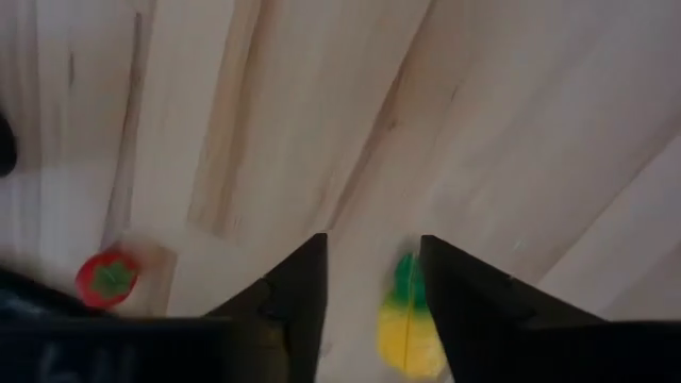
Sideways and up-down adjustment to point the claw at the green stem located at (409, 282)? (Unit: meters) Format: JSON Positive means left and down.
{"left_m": -0.030, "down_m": 0.067}
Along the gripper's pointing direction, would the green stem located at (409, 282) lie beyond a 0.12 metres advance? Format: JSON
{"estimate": false}
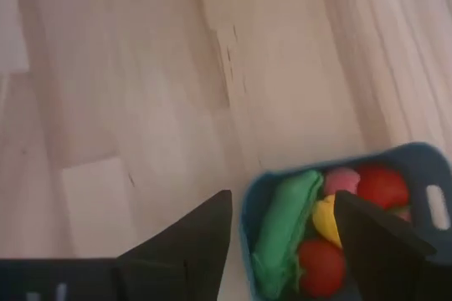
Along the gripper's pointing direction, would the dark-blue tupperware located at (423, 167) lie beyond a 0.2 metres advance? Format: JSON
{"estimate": false}
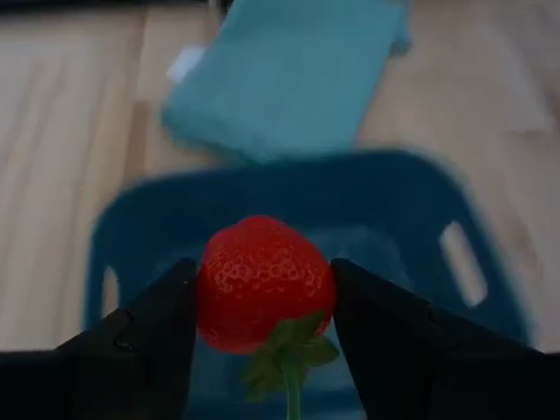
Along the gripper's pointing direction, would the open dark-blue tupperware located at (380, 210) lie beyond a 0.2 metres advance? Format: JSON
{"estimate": false}
